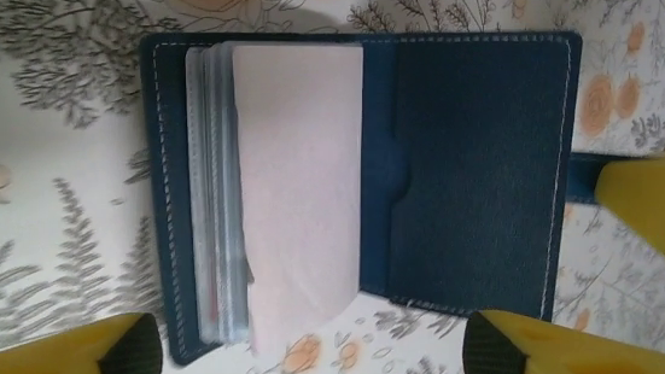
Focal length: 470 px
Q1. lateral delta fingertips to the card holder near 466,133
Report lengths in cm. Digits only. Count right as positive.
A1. 5.4

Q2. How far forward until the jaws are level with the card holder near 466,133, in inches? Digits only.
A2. 3.1

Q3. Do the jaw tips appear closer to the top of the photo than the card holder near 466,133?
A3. no

